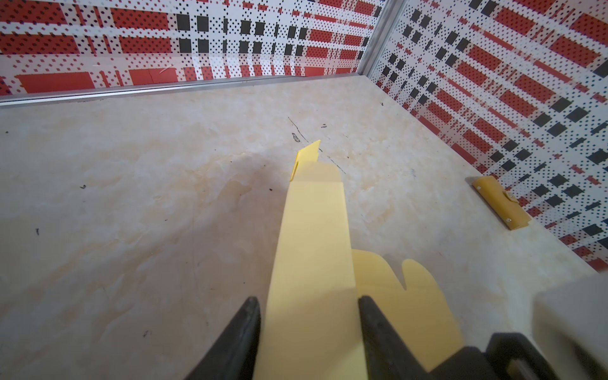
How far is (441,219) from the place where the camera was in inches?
14.06

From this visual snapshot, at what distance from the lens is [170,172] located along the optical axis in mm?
253

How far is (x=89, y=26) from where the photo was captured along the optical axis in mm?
280

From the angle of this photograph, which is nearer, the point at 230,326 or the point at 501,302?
the point at 230,326

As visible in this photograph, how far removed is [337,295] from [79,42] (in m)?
0.43

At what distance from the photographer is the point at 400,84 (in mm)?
628

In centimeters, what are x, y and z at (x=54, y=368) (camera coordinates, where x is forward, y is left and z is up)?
(14.3, 16.9, -11.2)

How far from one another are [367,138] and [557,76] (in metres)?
0.38

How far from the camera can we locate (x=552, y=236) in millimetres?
434

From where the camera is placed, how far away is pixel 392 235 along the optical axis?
0.30 m

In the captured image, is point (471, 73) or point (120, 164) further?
point (471, 73)

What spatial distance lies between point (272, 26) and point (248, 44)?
0.06 m

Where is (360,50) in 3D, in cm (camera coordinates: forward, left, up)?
(62.0, -15.1, 37.0)

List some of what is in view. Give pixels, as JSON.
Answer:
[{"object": "box", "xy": [312, 230]}]

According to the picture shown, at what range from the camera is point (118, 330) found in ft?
0.53

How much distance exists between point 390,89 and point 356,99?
203 millimetres

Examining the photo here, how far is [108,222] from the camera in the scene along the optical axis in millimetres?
202

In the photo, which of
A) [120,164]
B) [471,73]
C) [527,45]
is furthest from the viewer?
[471,73]
